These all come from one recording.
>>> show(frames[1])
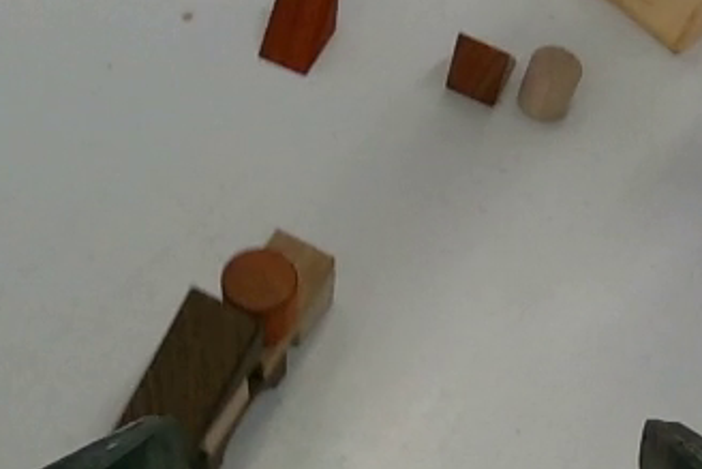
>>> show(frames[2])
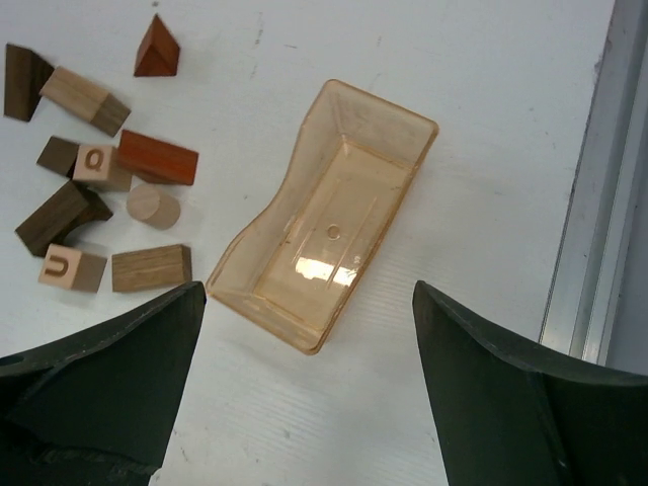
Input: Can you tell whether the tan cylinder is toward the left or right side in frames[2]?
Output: left
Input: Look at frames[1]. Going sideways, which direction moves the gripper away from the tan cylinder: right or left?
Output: left
